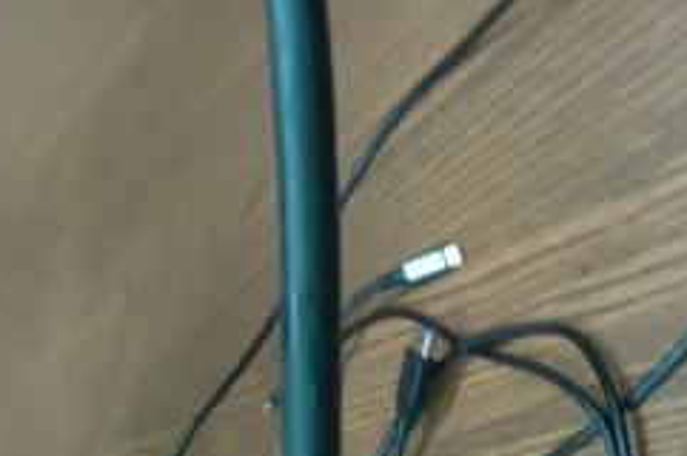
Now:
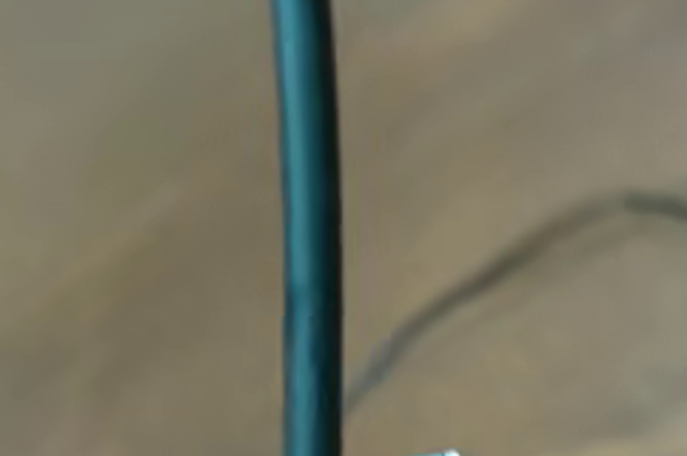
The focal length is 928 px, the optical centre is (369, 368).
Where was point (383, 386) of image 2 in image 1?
[369, 180]
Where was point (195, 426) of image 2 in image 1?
[189, 264]
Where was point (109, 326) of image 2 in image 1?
[93, 181]
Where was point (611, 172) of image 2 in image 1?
out of view
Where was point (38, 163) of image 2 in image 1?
out of view
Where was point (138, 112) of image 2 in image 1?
out of view
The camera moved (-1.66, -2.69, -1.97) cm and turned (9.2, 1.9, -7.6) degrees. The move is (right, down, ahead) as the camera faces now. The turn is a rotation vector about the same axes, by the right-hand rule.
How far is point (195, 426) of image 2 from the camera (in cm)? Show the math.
In image 1: (189, 264)
Lens distortion: small
With the camera's turn undone = (189, 264) rotated by (-9.2, -1.9, 7.6) degrees = (164, 388)
Disparity in y = 388 - 426 = -38 px
Pixels from centre = 388 - 368 = 20 px
Depth = (focal length × move down - pixels from centre × move ahead) / disparity = (928 × (-2.69) - 20 × (-1.97)) / (-38) = (-2496.32 - (-39.4)) / (-38) = -2456.92 / (-38) = 64.7 cm
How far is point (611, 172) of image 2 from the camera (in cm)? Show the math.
In image 1: out of view, so can't triangulate
Depth ≈ 44.3 cm
